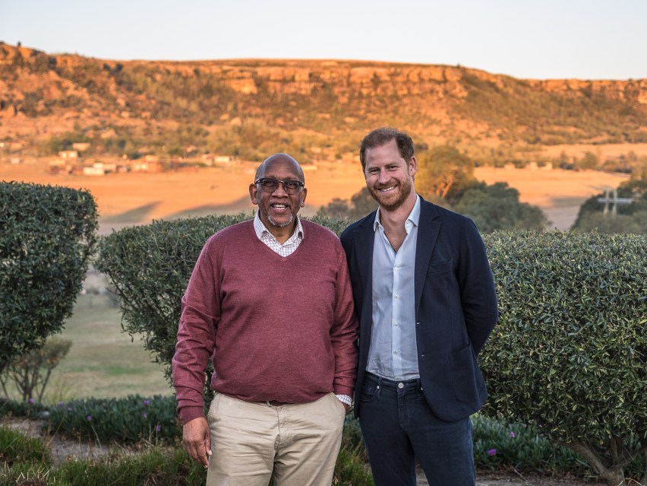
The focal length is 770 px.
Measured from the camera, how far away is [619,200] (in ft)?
103

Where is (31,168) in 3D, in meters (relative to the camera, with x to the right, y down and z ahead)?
(-11.95, -3.05, 31.51)

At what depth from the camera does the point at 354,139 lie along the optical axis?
34.0 m

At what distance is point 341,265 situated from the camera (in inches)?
121

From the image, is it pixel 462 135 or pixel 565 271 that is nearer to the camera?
pixel 565 271

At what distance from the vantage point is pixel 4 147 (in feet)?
103

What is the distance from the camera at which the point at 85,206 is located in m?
6.69

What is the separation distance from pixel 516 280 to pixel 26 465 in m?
3.21

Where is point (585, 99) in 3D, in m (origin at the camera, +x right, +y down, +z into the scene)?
(12.97, -7.12, 37.75)

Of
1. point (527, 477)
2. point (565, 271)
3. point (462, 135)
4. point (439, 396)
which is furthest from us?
point (462, 135)

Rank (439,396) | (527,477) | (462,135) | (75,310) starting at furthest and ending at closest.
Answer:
(462,135), (75,310), (527,477), (439,396)

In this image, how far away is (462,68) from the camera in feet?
124

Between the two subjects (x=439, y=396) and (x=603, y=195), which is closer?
(x=439, y=396)

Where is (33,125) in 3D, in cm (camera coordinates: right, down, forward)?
(-1240, -499, 3285)

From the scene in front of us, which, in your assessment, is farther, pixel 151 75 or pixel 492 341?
pixel 151 75

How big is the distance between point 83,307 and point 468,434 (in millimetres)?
30165

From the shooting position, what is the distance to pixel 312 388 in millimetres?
2958

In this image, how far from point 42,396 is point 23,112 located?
75.8ft

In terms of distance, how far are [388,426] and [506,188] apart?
94.7ft

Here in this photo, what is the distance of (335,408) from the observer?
9.97 feet

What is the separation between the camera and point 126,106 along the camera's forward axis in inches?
1385

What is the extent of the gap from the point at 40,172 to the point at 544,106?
77.6ft

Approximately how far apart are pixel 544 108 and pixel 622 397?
35.4 m
